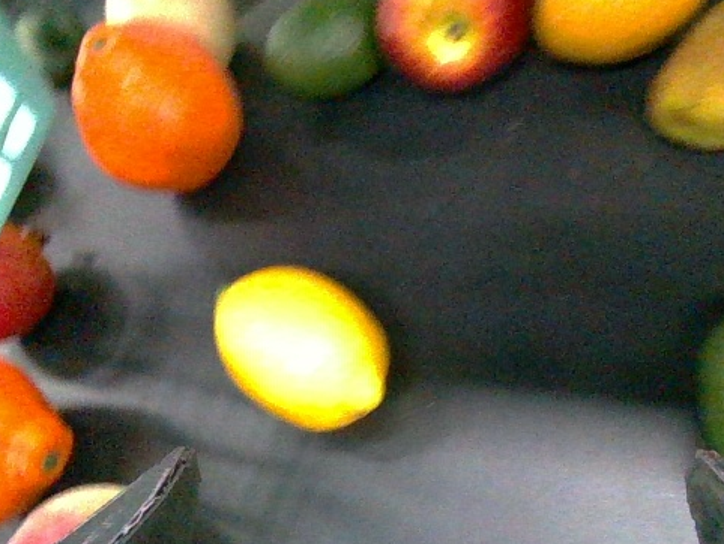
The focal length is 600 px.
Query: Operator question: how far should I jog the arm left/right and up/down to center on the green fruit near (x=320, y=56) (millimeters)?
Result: 48 mm to the left, 39 mm up
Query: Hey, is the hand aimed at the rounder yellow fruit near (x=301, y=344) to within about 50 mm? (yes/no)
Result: No
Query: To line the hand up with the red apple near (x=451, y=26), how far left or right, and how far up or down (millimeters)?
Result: 22 mm to the right, 56 mm up
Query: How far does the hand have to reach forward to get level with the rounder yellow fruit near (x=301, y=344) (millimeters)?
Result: 141 mm
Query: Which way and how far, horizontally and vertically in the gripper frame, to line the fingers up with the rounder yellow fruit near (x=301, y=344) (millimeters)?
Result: 46 mm to the left, 59 mm down
